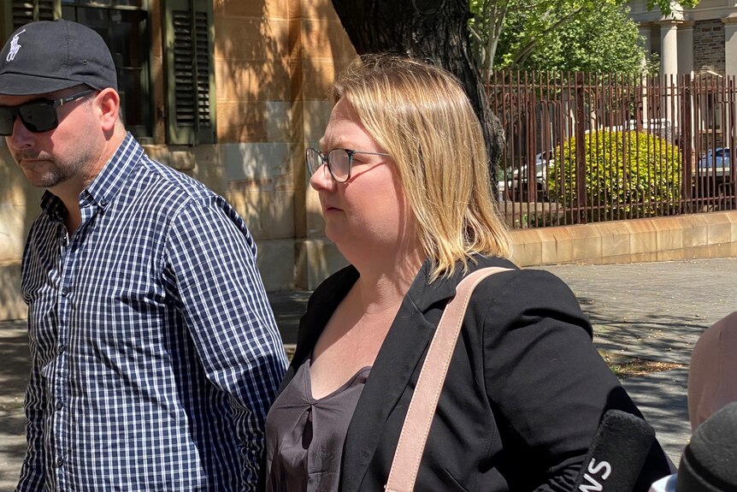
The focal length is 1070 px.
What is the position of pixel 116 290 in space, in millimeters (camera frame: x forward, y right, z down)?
(2367, -557, 98)

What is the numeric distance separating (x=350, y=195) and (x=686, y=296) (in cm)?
1013

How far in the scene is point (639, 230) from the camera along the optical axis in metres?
15.2

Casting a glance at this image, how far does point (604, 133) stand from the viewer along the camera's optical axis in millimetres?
15102

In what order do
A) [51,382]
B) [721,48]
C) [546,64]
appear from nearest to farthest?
[51,382], [546,64], [721,48]

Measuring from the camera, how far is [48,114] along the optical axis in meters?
2.46

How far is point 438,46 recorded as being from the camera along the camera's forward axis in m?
6.96

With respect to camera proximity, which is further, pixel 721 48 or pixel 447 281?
pixel 721 48

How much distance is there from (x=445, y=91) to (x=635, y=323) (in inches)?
319

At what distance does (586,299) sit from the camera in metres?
11.1

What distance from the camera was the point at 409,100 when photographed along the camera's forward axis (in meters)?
2.08

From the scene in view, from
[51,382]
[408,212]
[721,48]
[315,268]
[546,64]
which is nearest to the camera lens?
[408,212]

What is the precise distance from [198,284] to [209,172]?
8921 millimetres

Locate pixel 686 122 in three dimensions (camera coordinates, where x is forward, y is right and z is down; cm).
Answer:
(1636, 485, -188)

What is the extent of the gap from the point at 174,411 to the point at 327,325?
392 millimetres

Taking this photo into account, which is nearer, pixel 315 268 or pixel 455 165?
pixel 455 165

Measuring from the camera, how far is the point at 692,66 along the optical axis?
1933 inches

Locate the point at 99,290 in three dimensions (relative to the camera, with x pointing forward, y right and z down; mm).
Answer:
(2383, -598, 99)

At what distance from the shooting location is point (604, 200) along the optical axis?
15281 millimetres

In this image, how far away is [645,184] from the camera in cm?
1576

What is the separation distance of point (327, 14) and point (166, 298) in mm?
9623

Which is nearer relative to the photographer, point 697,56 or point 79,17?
point 79,17

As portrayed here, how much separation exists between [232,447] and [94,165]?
0.74 meters
